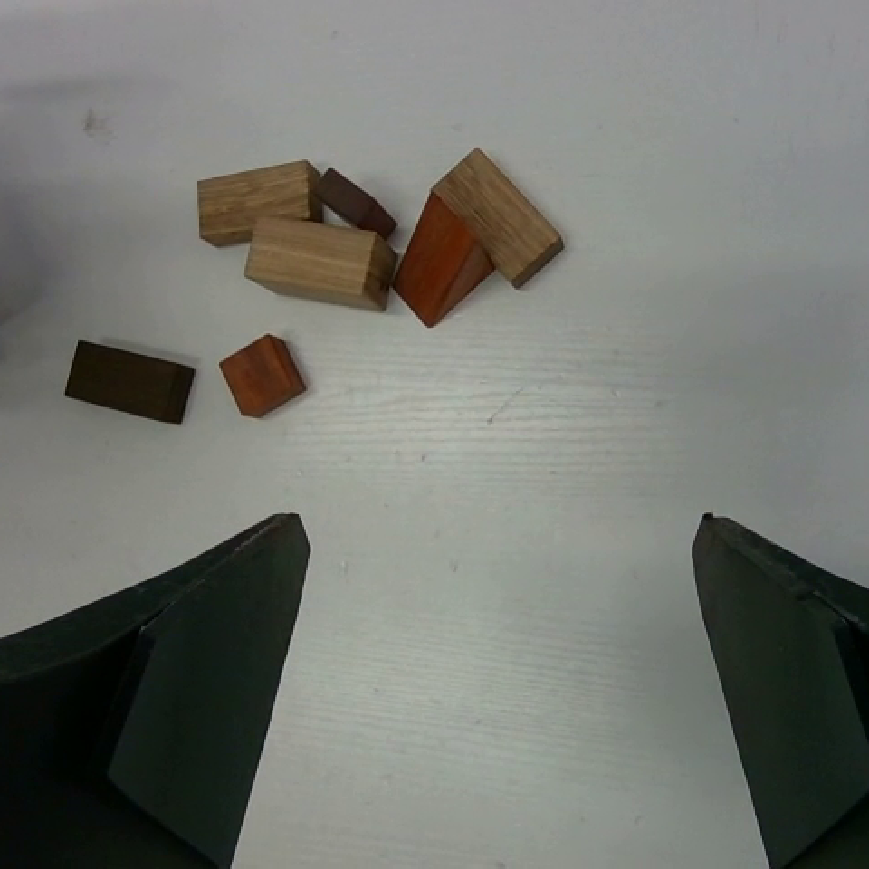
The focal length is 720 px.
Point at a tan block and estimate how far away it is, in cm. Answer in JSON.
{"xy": [297, 257], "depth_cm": 31.6}
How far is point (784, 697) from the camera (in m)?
0.10
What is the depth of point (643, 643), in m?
0.30
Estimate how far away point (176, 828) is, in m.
0.09
